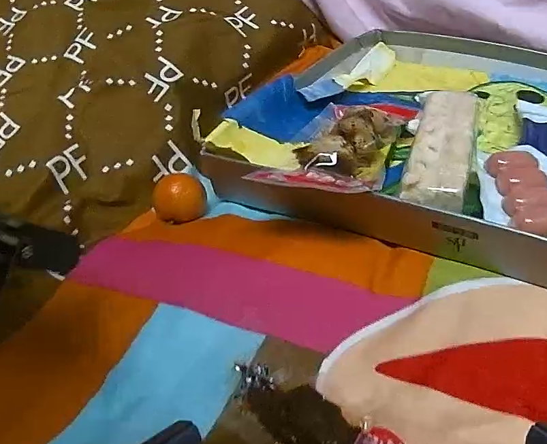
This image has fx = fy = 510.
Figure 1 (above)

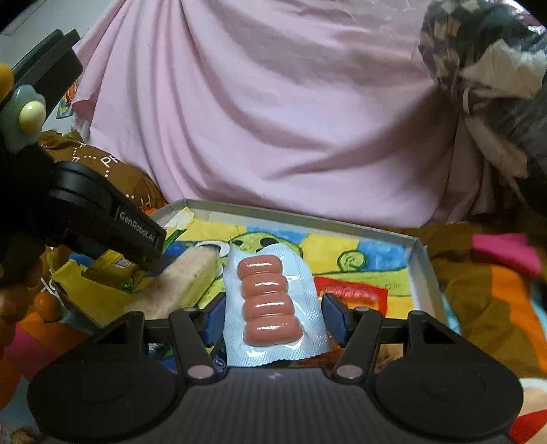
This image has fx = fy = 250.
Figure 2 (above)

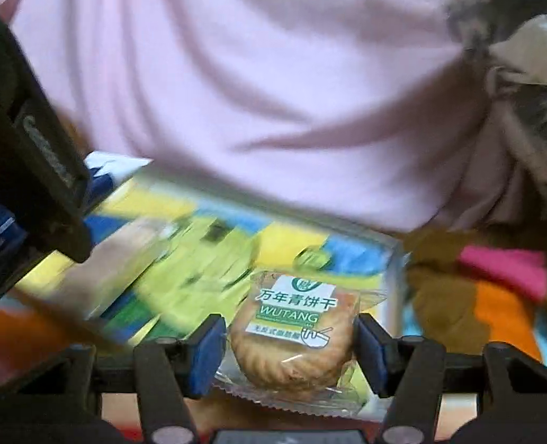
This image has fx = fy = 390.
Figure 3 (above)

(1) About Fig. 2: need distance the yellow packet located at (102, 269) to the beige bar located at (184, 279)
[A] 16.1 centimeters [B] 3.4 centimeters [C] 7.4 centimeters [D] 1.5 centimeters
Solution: C
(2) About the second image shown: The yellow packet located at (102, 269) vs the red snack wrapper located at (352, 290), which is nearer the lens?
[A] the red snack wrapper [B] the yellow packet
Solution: B
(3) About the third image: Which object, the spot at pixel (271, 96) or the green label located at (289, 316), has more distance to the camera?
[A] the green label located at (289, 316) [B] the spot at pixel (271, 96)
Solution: B
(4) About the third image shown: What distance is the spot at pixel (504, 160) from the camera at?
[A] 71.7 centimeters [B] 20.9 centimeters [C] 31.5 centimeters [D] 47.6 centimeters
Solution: D
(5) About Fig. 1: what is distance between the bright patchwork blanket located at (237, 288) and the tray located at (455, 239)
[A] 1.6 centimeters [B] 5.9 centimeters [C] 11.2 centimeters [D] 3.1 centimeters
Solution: C
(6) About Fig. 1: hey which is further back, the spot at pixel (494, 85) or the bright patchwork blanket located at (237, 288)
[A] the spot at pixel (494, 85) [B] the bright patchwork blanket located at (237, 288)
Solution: A
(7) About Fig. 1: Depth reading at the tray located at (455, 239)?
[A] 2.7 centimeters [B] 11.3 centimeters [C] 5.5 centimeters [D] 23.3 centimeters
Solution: D
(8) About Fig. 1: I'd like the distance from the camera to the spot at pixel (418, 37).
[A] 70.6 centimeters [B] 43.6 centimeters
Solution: B
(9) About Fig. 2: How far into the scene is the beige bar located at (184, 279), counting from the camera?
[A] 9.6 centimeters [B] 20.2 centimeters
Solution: B
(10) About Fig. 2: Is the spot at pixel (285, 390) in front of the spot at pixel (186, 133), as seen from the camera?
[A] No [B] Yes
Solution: B
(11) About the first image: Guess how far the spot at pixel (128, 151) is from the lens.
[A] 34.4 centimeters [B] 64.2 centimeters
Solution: A
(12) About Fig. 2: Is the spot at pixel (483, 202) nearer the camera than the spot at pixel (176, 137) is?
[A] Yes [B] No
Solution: A
